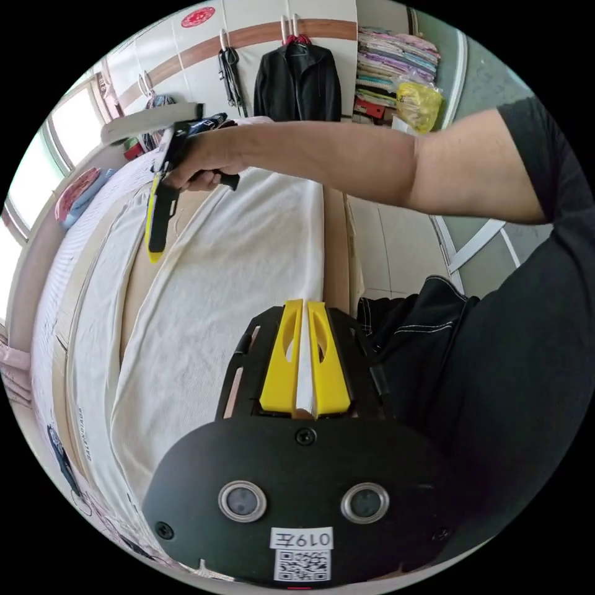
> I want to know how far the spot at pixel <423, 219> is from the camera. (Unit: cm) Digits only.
139.1
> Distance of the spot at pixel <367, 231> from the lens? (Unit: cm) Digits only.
132.0
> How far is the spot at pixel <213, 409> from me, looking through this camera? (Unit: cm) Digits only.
20.6
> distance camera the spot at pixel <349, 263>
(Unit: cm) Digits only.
28.8
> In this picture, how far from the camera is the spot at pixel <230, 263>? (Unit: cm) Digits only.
28.7
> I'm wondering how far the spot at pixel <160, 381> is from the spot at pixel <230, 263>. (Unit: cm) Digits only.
24.1
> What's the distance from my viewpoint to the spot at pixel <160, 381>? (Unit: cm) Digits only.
22.0
